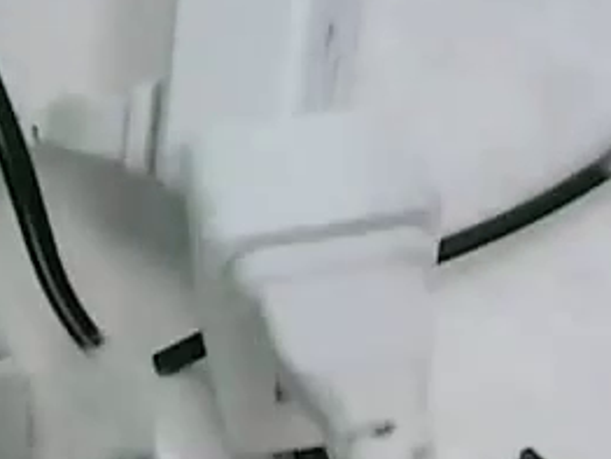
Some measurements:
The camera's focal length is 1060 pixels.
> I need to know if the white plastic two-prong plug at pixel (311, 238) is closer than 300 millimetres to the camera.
yep
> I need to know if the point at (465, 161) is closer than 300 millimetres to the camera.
yep
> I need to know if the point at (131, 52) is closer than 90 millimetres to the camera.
nope
